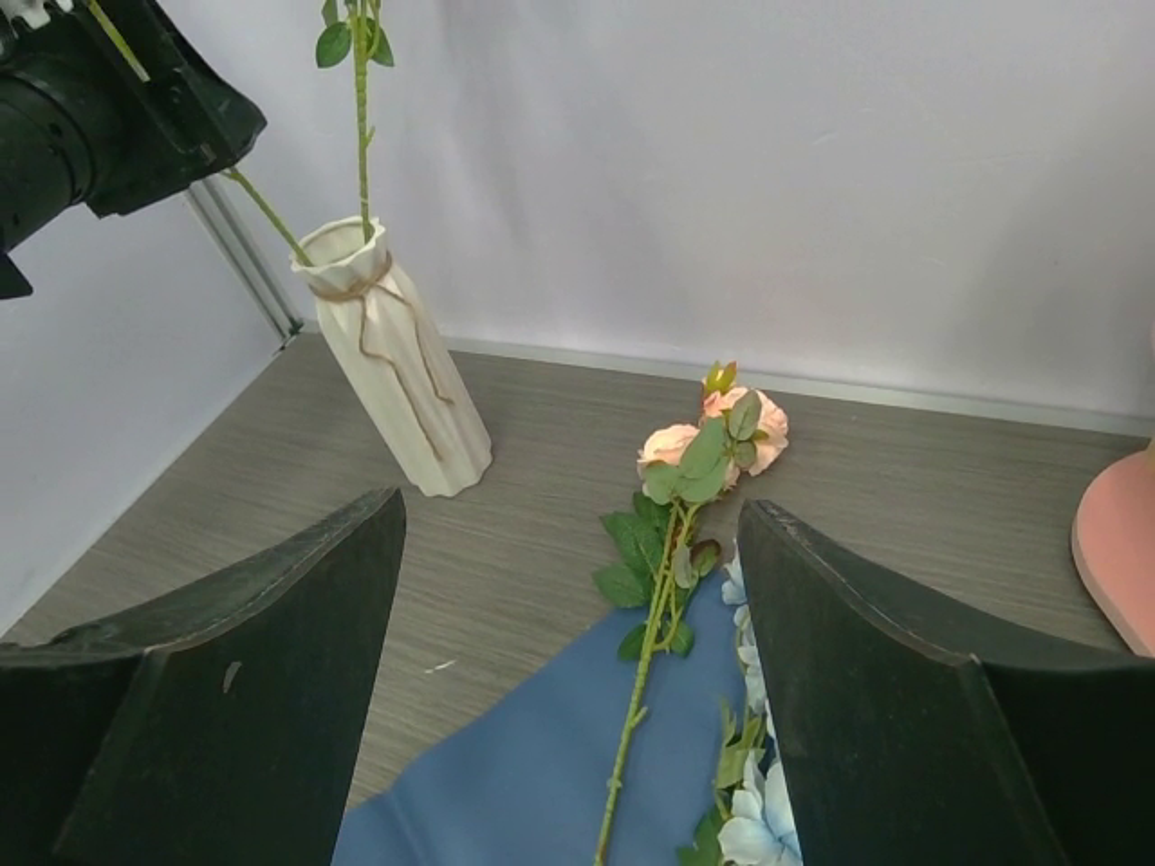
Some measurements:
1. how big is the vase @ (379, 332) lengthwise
about 24.2 centimetres
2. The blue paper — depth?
about 43.7 centimetres
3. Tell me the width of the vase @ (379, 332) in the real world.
about 7.4 centimetres
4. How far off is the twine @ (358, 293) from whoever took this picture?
about 48.6 centimetres
